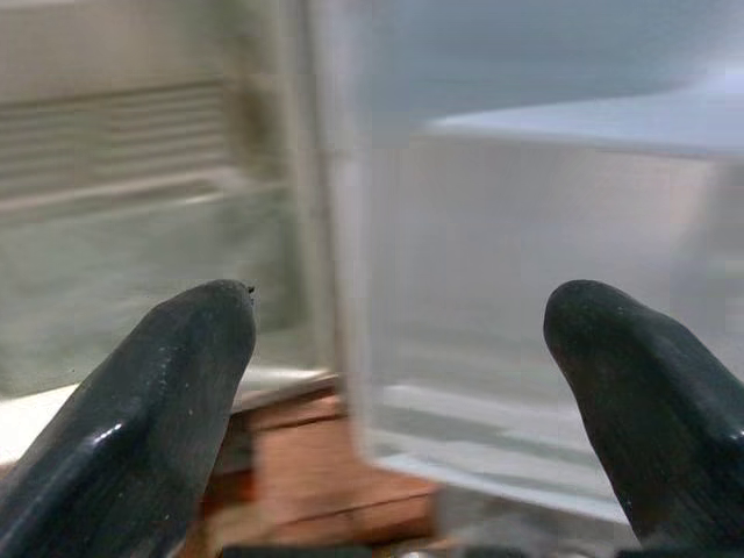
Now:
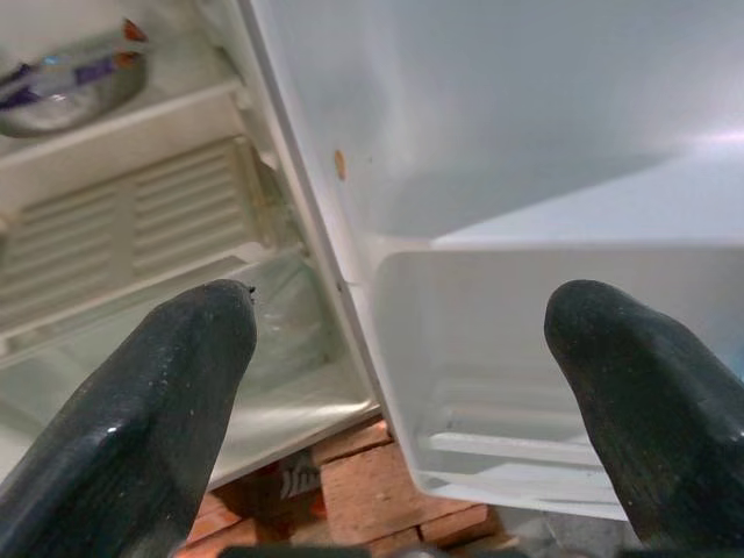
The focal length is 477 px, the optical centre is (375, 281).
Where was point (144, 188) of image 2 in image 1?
[118, 108]
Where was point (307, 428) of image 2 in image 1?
[252, 390]
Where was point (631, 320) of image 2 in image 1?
on the gripper
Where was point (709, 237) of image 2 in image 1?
out of view
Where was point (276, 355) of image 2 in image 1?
hidden
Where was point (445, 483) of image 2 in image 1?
[398, 448]
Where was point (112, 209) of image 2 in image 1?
[78, 121]
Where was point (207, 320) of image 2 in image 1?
on the gripper
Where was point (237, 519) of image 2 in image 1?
hidden
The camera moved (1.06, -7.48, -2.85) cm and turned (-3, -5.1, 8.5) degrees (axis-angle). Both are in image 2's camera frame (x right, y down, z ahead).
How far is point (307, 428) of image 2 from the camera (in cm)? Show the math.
Same point in image 1: (252, 390)
Lens distortion: small
Without the rotation = (252, 390) rotated by (3, 5.1, -8.5) degrees = (312, 376)
Shift in y = 376 - 428 = -52 px
Pixels from centre = 376 - 281 = 95 px
Depth = (focal length · move down - pixels from centre · move ahead) / shift = (477 · (-7.48) - 95 · (-2.85)) / (-52) = (-3567.96 - (-270.75)) / (-52) = -3297.21 / (-52) = 63.4 cm
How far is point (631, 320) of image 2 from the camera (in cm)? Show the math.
Same point in image 1: it moves with the camera, so can't triangulate
Depth by eye ≈ 7.8 cm
